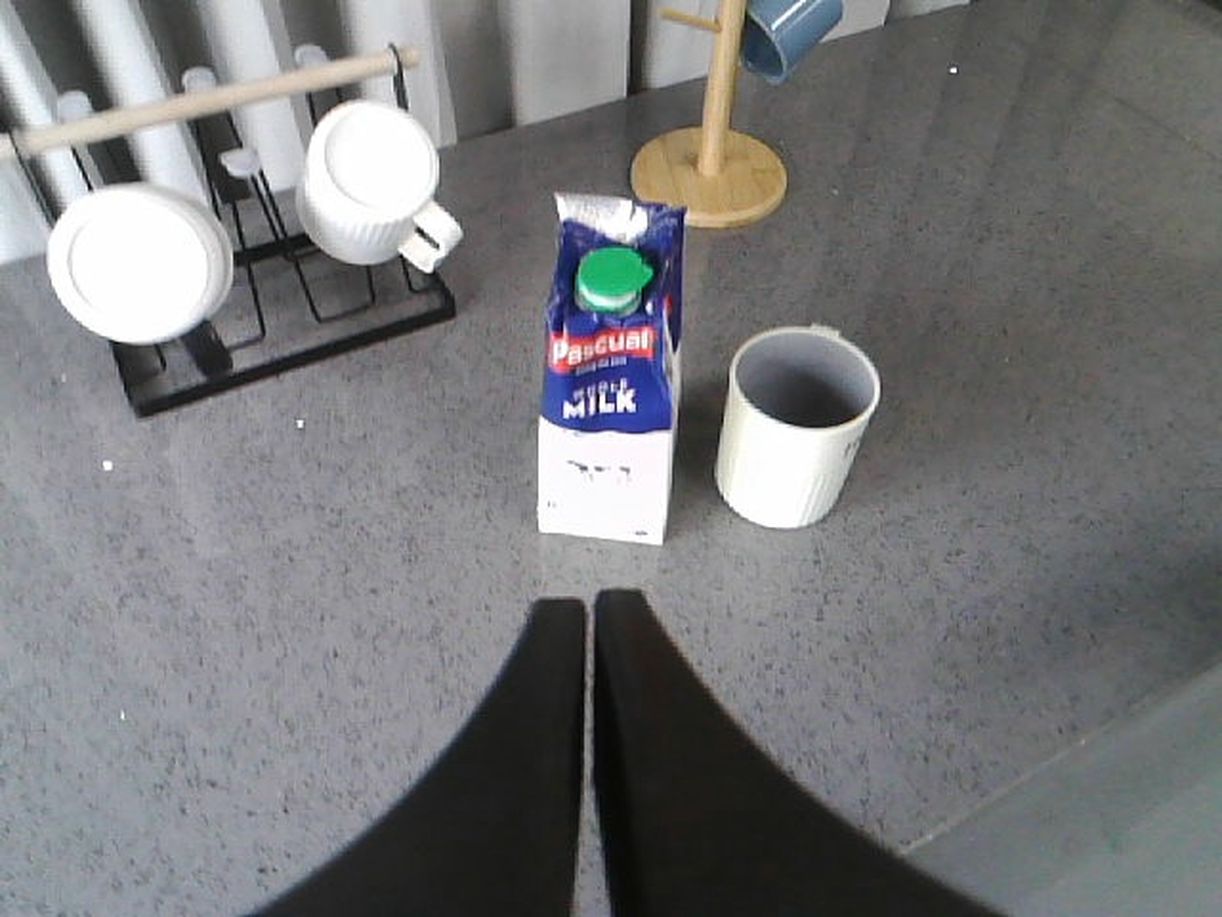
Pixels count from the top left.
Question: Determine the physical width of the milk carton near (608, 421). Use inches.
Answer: The span of the milk carton near (608, 421) from edge to edge is 2.7 inches.

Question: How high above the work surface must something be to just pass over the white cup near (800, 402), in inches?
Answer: The top of the white cup near (800, 402) is 3.7 inches above the work surface.

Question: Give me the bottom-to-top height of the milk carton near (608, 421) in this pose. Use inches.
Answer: The milk carton near (608, 421) stands 7.7 inches high.

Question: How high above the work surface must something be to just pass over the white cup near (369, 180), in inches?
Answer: Measured up from the work surface, the highest point of the white cup near (369, 180) is at 6.4 inches.

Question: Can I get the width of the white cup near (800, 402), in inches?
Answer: The white cup near (800, 402) is roughly 3.0 inches across.

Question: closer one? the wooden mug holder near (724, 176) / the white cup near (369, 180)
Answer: Checking the wooden mug holder near (724, 176) against the white cup near (369, 180), the one with less depth is the white cup.

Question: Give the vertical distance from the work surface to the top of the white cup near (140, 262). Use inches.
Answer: Measured up from the work surface, the highest point of the white cup near (140, 262) is at 6.4 inches.

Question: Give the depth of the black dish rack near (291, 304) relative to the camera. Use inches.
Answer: The camera sees the black dish rack near (291, 304) at a depth of 26.9 inches.

